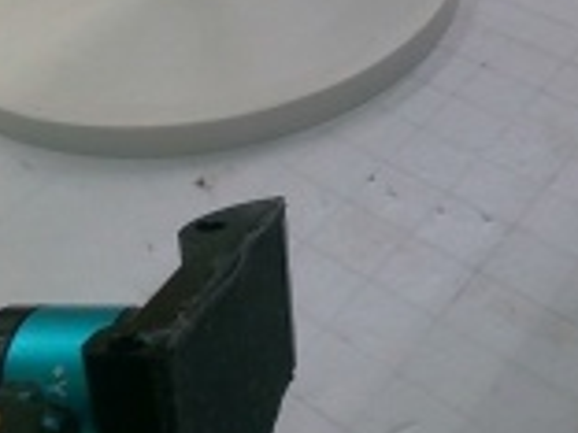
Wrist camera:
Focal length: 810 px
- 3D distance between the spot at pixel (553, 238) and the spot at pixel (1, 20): 21.0 cm
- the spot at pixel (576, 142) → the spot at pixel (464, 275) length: 6.6 cm
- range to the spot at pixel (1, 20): 31.2 cm
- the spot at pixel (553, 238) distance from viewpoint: 22.7 cm
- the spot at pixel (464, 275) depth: 22.3 cm
